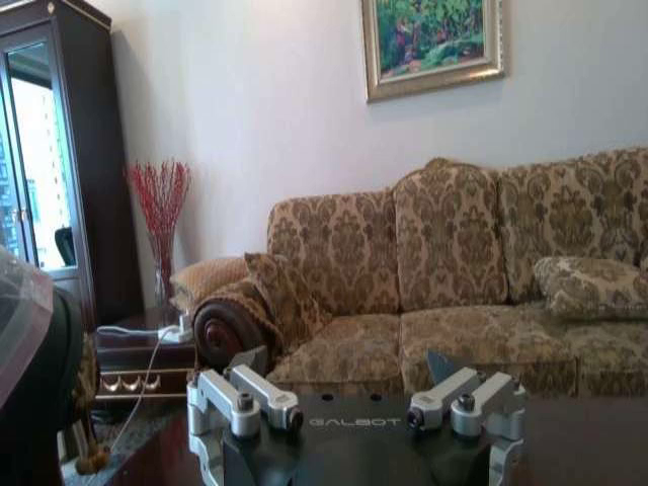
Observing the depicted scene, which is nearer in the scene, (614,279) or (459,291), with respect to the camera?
(614,279)

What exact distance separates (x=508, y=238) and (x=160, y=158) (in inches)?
89.53

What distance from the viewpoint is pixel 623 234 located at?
148.7cm

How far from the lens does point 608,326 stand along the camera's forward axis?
1.141m

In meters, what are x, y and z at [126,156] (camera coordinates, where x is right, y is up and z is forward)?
(-1.477, 0.509, 2.366)

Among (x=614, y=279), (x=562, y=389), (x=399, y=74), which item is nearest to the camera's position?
(x=562, y=389)

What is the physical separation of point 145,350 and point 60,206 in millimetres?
1203

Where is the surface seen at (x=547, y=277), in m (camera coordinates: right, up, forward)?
(0.931, -0.091, 1.385)

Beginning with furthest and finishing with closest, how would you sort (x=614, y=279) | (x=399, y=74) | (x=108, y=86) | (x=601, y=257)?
(x=108, y=86), (x=399, y=74), (x=601, y=257), (x=614, y=279)

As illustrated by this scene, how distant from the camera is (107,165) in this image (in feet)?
7.228

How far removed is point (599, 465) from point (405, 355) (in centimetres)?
66.7

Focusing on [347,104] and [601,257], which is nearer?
[601,257]

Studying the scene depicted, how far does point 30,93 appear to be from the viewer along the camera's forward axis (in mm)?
2051

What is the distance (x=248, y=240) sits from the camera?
7.383ft

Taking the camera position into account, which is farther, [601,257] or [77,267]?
[77,267]

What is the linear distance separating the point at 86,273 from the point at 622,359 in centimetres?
264.2

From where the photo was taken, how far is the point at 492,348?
1.110 m

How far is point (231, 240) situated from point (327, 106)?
94.3cm

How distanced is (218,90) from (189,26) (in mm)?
383

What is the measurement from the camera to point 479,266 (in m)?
1.628

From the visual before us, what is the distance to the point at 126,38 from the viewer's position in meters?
2.316

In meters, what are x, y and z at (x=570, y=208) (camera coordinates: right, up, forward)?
(1.149, 0.148, 1.544)

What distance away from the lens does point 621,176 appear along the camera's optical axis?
1.514 metres
